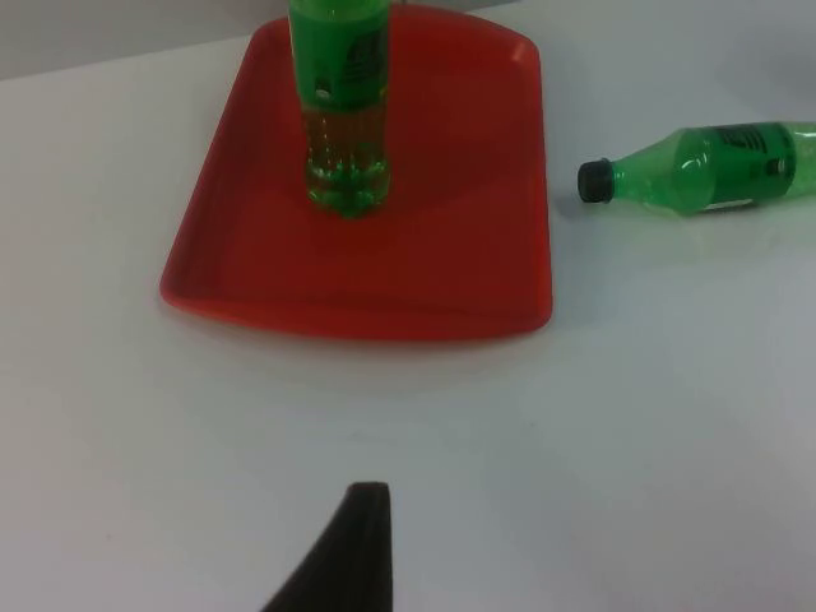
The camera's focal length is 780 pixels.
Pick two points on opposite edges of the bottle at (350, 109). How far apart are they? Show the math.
Real size ≈ 5.3 cm
Opposite edges: (302, 109), (385, 109)
Size in pixels = 385 − 302 = 83 px
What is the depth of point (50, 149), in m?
0.61
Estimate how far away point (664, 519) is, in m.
0.43
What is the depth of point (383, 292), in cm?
52.2
